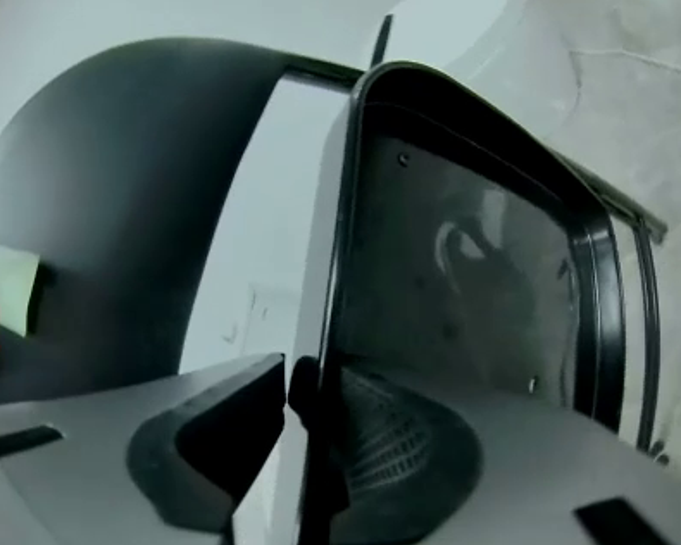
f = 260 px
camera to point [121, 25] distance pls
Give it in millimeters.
It's about 558 millimeters away.
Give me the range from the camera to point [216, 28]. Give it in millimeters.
About 710 millimeters from the camera.
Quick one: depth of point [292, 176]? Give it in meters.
Its depth is about 1.041 meters.
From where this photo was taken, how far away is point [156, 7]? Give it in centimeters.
That's 58.1 centimeters.
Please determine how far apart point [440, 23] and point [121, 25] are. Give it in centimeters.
126.3 centimeters
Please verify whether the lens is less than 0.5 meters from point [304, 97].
No
